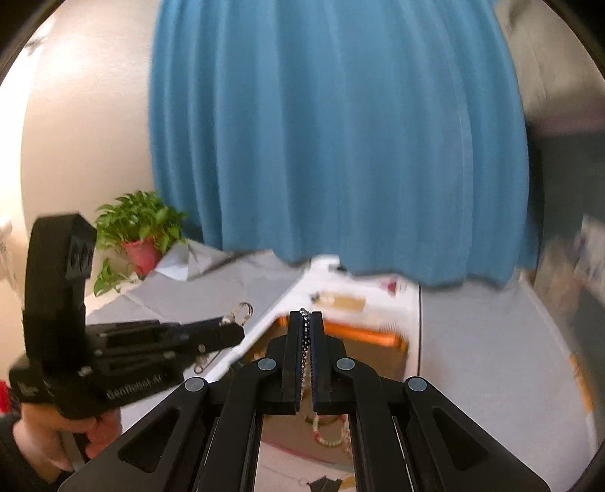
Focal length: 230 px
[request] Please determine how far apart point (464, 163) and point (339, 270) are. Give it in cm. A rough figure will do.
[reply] 44
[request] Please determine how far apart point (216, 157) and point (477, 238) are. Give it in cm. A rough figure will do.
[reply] 81
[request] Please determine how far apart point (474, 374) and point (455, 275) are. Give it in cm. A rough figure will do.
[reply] 26
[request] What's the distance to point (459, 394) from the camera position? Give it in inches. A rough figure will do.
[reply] 9
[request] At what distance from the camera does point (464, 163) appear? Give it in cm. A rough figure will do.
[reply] 39
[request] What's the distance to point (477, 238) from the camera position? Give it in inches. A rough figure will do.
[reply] 17
